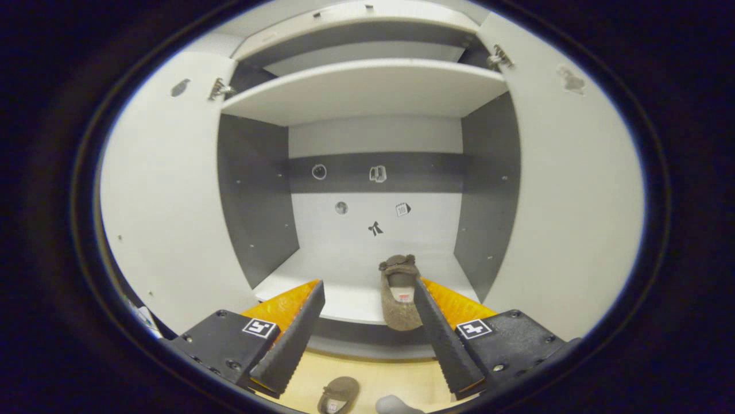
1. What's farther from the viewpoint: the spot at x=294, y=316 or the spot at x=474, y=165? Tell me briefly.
My answer is the spot at x=474, y=165.
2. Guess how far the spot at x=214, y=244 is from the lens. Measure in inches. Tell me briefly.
I'd say 8.6 inches.
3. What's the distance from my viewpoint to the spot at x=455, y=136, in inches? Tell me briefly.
Roughly 16.6 inches from the viewpoint.
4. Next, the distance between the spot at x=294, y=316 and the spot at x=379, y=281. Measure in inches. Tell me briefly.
Straight line: 13.2 inches.
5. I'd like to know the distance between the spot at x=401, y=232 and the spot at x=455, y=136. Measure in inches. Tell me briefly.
That's roughly 13.7 inches.
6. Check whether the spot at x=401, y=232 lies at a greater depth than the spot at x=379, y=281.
yes
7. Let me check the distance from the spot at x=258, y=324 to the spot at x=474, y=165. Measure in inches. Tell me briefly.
The distance is about 18.3 inches.
